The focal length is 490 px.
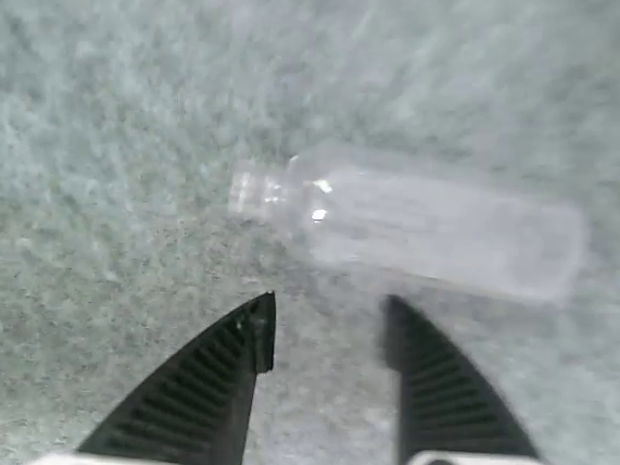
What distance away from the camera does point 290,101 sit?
170mm

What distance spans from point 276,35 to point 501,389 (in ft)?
0.597

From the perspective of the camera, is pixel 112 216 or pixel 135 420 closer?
pixel 135 420

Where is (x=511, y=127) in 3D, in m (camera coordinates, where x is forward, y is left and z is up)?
(0.179, -0.075, 0.039)

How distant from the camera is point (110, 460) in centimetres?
7.5

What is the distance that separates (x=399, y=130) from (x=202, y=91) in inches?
2.75

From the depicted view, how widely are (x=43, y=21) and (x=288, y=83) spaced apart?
7.8 cm

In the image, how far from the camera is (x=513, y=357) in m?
0.219

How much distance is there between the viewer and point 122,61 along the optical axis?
161 mm

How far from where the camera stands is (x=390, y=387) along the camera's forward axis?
22.0 centimetres

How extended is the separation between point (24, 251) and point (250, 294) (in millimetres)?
83

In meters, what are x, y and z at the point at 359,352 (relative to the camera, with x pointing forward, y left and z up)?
(0.212, -0.022, -0.052)

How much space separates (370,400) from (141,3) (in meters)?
0.181

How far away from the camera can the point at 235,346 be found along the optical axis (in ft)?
0.367

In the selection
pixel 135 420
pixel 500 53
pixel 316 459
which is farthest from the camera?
pixel 316 459

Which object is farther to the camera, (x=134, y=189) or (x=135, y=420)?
(x=134, y=189)

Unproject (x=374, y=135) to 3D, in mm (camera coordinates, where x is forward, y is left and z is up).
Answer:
(176, -23, 35)

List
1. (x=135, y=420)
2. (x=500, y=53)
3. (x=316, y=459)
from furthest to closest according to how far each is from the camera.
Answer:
(x=316, y=459) > (x=500, y=53) > (x=135, y=420)

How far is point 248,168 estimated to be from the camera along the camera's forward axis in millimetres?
177

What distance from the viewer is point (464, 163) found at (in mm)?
183

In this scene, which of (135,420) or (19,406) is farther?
(19,406)

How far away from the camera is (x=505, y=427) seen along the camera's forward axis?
88 mm

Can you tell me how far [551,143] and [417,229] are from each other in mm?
59
